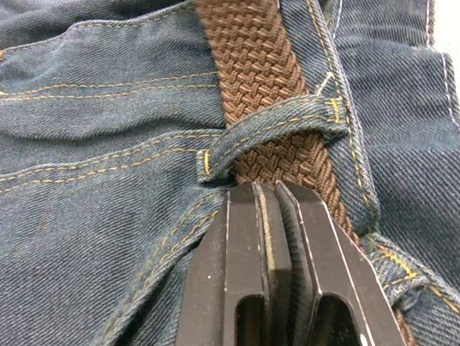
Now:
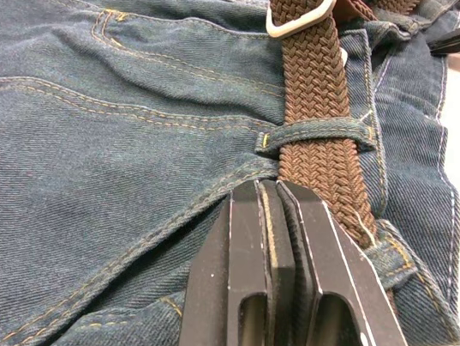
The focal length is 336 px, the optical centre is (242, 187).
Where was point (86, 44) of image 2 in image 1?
out of view
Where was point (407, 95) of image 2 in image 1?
[379, 28]
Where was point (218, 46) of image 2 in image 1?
[119, 47]
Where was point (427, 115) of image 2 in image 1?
[415, 46]
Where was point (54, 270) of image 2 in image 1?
out of view
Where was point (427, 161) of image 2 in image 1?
[433, 112]
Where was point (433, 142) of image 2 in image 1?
[435, 80]
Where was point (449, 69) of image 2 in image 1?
out of view
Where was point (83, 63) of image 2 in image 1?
out of view
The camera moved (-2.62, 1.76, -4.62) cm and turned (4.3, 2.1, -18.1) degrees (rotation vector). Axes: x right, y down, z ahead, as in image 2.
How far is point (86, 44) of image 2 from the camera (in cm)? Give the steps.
Match in image 1: out of view, so can't triangulate
Depth ≈ 20.5 cm
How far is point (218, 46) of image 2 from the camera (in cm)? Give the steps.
Match in image 1: (119, 47)
Lens distortion: small
Corrected for the turn = (119, 47) rotated by (-4.3, -2.1, 18.1) degrees = (154, 42)
Shift in x = 154 − 218 = -64 px
Pixels from centre = 154 − 242 = -88 px
Depth = (focal length × move right − pixels from centre × move ahead) ÷ shift = (336 × (-2.62) − (-88) × (-4.62)) ÷ (-64) = (-880.32 − 406.56) ÷ (-64) = -1286.88 ÷ (-64) = 20.1 cm
